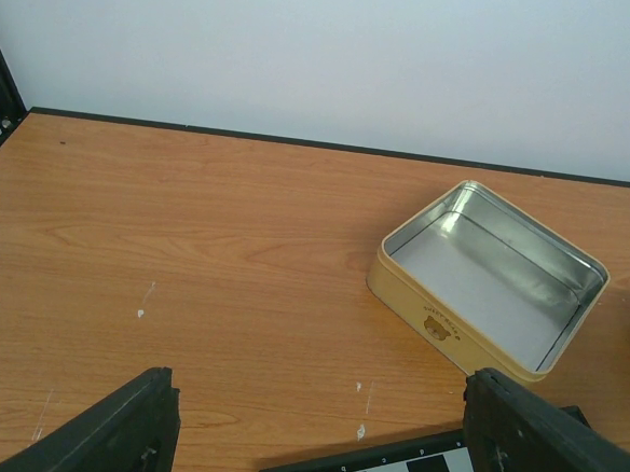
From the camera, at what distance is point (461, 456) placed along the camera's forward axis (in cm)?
31.9

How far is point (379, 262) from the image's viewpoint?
0.407 m

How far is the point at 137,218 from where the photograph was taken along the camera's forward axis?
45.9cm

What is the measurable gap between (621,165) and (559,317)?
35.8 centimetres

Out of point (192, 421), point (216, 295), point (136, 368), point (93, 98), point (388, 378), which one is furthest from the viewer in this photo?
point (93, 98)

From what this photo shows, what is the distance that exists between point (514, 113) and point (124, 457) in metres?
0.638

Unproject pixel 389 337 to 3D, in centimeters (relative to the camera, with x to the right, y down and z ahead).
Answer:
(7.2, 9.8, 40.2)

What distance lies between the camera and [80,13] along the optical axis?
1.641 ft

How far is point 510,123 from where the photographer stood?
59.9 cm

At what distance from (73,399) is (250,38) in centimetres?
43.0

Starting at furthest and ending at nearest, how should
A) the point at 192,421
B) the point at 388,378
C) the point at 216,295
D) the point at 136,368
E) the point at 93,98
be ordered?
1. the point at 93,98
2. the point at 216,295
3. the point at 388,378
4. the point at 136,368
5. the point at 192,421

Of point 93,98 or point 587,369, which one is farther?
point 93,98

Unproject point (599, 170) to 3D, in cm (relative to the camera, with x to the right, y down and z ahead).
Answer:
(45.0, -10.3, 66.1)

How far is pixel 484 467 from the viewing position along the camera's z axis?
0.083 m

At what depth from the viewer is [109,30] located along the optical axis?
0.514m

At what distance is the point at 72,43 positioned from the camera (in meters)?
0.527

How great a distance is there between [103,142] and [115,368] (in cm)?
31.4

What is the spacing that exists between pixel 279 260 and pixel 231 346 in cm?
11.0

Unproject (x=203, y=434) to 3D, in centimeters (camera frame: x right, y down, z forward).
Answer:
(-8.6, 15.3, 32.0)

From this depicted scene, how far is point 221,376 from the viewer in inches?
13.92

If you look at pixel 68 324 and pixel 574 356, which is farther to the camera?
pixel 574 356

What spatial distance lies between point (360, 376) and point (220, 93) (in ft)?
1.351

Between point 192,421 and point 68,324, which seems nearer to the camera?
point 192,421
